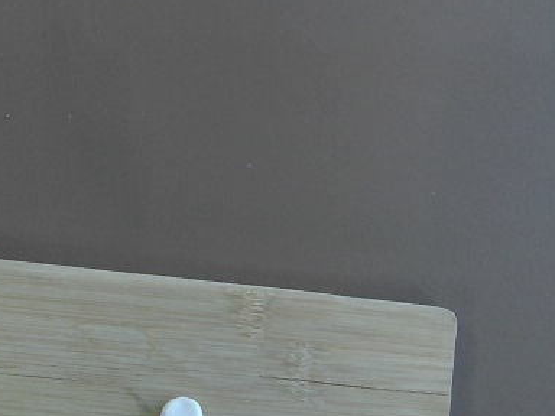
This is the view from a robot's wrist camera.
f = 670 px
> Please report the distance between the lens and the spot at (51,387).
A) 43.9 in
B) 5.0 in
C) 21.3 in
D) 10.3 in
D)
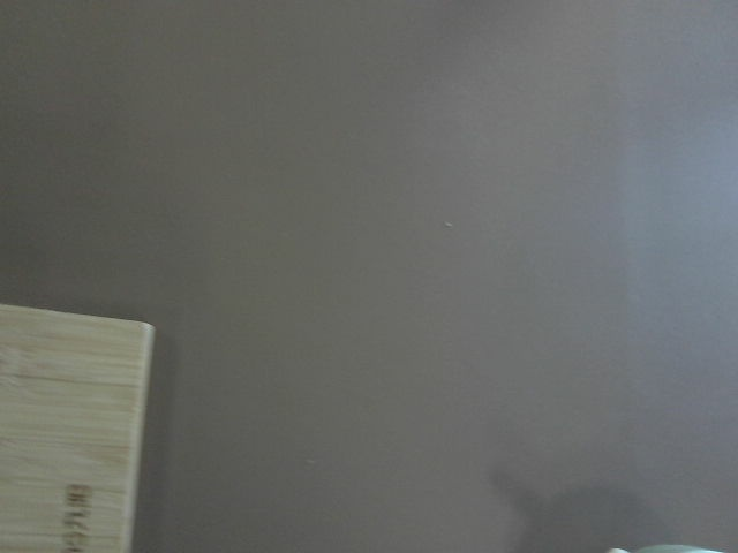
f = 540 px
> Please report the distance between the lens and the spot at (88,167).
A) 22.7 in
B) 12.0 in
B)
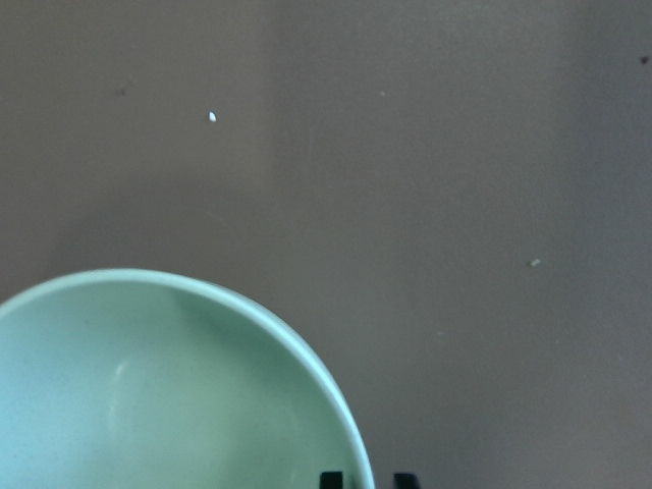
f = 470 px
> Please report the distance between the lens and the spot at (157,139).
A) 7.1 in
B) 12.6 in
A)
